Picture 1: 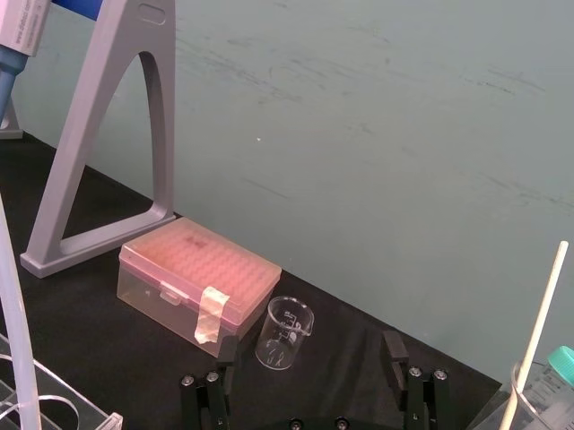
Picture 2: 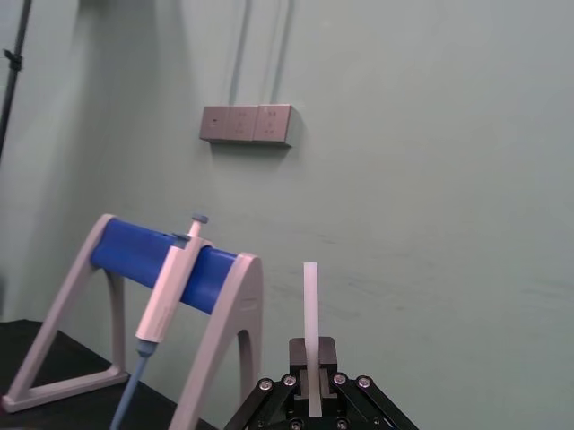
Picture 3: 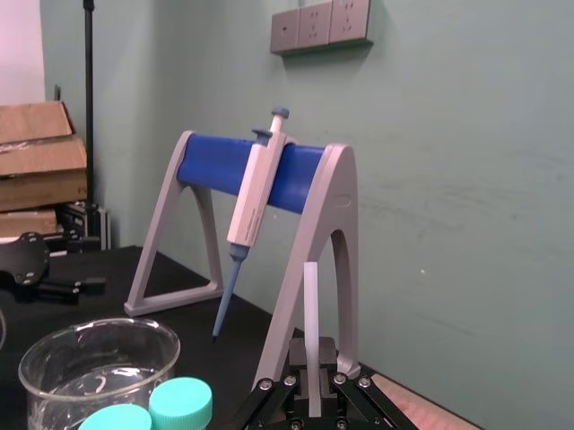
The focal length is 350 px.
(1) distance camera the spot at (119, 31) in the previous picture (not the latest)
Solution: 120.7 cm.
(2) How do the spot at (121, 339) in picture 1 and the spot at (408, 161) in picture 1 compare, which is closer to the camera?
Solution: the spot at (121, 339) in picture 1
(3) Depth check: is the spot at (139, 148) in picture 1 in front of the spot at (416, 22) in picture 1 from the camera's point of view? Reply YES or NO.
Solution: NO
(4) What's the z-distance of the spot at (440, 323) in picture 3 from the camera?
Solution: 65.3 cm.
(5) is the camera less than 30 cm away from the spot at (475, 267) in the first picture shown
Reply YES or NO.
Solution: NO
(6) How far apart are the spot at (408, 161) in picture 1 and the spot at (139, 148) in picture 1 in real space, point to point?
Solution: ~57.8 cm
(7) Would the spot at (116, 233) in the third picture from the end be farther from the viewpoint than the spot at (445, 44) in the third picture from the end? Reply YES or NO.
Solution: NO
